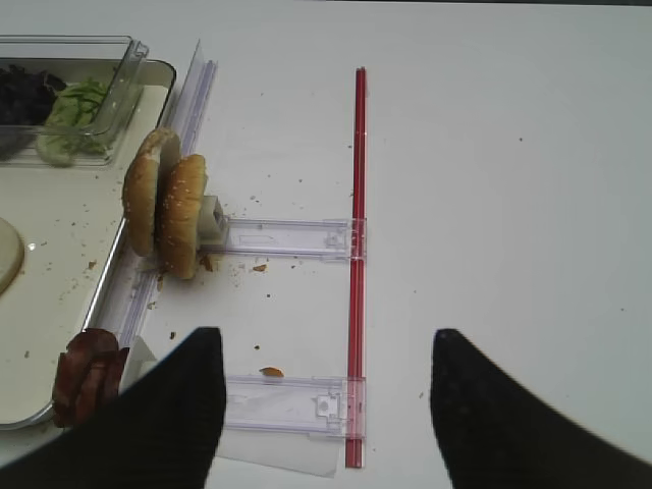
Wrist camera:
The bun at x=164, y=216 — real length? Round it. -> 9 centimeters.
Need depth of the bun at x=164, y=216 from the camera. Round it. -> 34 centimeters.
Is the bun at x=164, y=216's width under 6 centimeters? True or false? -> True.
